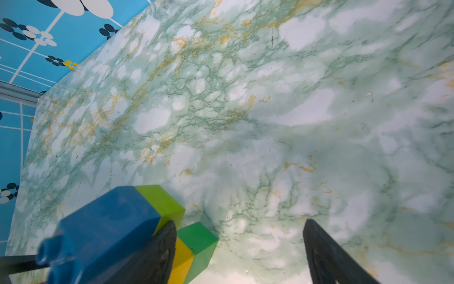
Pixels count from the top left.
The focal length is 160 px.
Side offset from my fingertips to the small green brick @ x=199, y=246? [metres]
0.034 left
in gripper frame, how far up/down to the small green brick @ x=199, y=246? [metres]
0.058 down
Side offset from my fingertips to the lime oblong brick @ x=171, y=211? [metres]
0.037 left
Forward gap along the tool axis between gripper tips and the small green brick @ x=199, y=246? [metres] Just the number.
0.025
